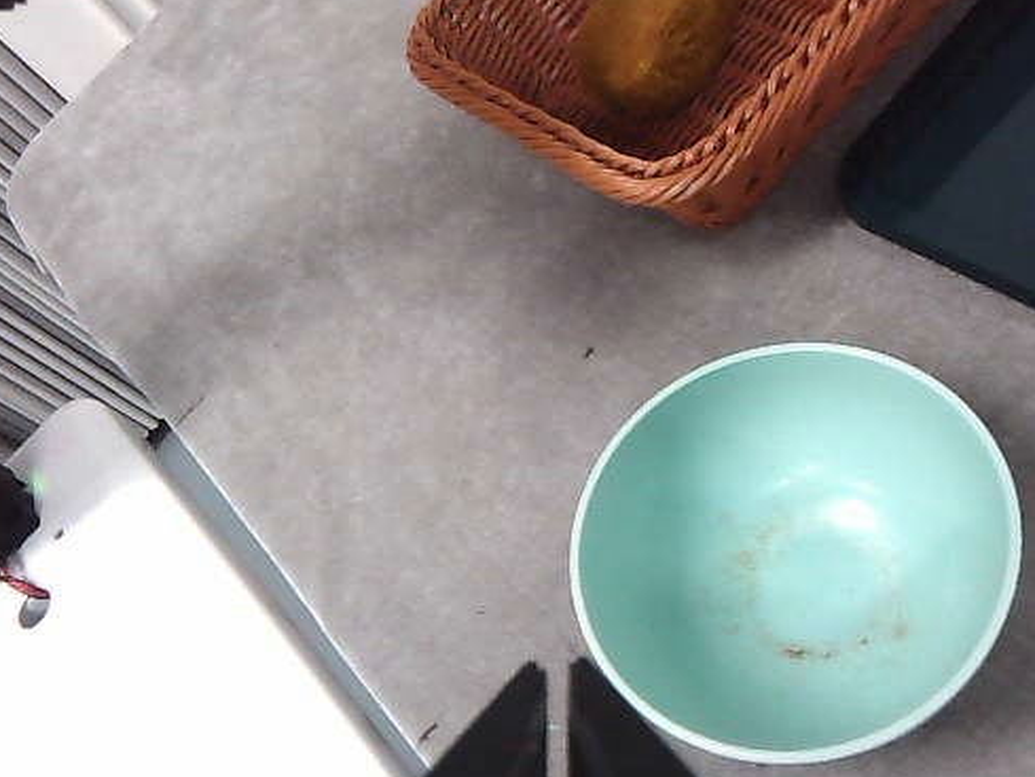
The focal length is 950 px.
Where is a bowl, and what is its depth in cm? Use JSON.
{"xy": [794, 553], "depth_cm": 30.9}
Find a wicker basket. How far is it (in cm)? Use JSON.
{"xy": [748, 117], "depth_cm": 31.7}
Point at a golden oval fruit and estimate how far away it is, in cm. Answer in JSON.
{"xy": [657, 28], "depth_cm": 36.8}
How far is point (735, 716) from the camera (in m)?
0.276
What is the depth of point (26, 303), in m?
1.437
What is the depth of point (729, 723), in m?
0.270
